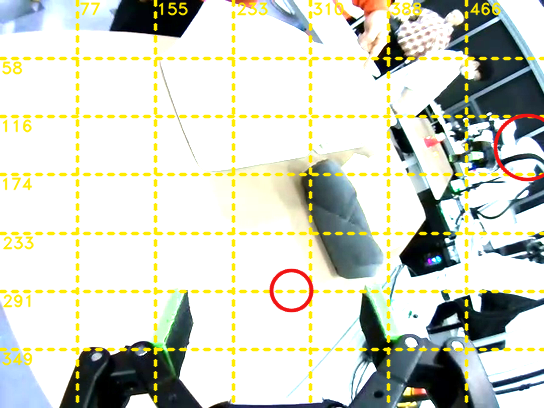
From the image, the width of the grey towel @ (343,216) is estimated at 0.09 m.
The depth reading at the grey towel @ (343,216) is 0.52 m.
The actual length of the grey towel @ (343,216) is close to 0.21 m.
